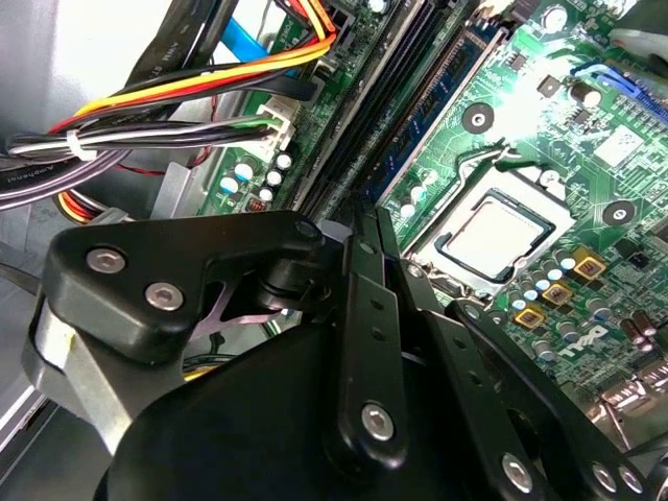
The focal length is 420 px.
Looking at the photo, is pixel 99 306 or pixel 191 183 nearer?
pixel 99 306

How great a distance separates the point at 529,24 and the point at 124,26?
157mm

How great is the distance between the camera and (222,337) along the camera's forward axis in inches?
10.22

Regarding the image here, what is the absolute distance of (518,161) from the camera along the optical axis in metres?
0.165

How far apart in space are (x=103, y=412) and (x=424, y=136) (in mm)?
139

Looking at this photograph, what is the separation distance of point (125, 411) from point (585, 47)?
17.0 centimetres

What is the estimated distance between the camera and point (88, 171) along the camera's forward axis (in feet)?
0.436

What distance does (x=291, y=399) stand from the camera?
2.77 inches

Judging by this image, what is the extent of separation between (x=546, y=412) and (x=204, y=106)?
16.6 centimetres

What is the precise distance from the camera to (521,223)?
17.5 centimetres

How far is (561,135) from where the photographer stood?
0.157 m

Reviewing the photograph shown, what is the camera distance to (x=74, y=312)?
0.232 feet

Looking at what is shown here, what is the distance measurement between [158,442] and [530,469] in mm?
60

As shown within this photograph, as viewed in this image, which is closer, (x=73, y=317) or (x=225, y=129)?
(x=73, y=317)

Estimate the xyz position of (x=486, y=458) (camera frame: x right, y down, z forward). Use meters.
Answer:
(0.025, 0.034, 0.067)

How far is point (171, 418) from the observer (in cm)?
5.8

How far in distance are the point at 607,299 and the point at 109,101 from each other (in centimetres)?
22.3

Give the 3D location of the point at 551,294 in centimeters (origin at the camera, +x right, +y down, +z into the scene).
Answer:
(10.2, 2.2, 19.2)

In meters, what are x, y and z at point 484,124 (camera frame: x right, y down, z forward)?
(0.059, -0.047, 0.158)

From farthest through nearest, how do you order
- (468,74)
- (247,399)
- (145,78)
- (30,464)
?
(30,464), (468,74), (145,78), (247,399)

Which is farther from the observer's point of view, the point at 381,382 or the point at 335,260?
the point at 335,260

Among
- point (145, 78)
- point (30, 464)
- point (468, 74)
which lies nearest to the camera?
point (145, 78)

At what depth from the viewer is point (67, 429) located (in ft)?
0.687
